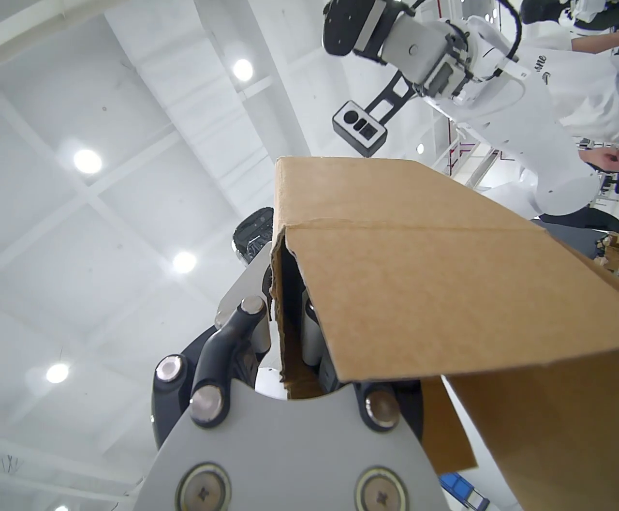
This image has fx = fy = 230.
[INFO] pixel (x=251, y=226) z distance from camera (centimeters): 57.9
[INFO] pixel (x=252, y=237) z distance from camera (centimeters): 56.4
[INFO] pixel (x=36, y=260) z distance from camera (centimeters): 227.0
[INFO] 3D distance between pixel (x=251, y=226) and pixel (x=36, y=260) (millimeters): 3087
